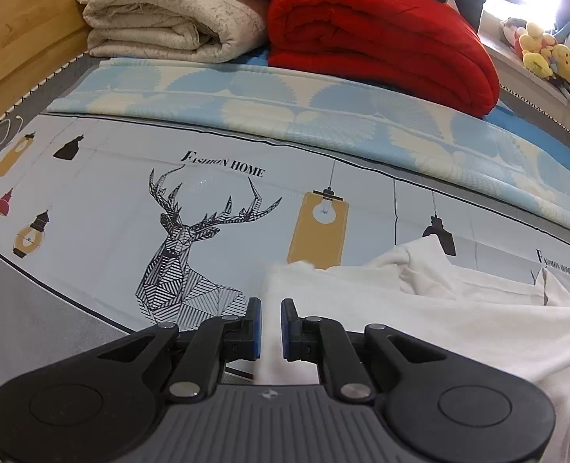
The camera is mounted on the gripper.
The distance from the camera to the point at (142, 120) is 445 millimeters.
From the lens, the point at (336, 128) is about 455 millimeters away.
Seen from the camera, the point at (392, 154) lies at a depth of 427 millimeters.
